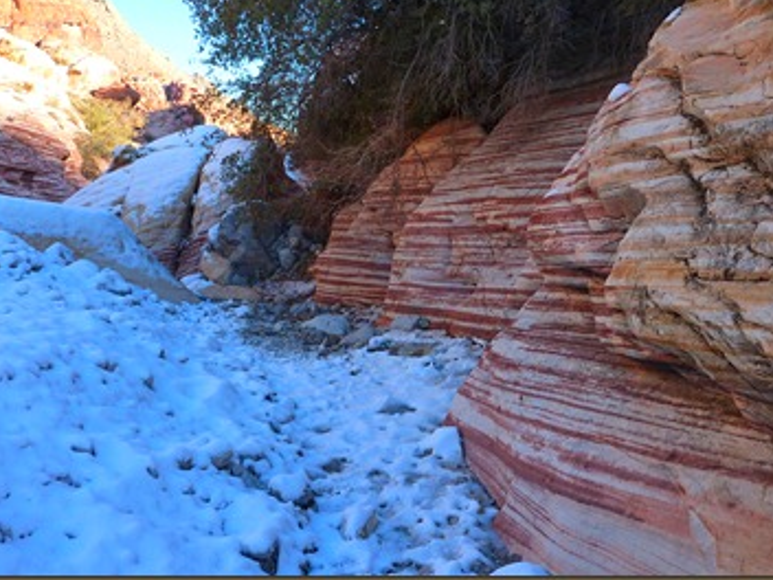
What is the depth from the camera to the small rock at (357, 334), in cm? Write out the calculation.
Edges: (345, 348), (373, 326)
Real span parallel to the image plane ≈ 38.4 cm
Span in pixels = sqrt((373 - 345)^2 + (348 - 326)^2) = 36 px
Focal length ≈ 600 px
Depth = focal length * real span / span in pixels = 600 * 38.4 / 36 = 640.0 cm
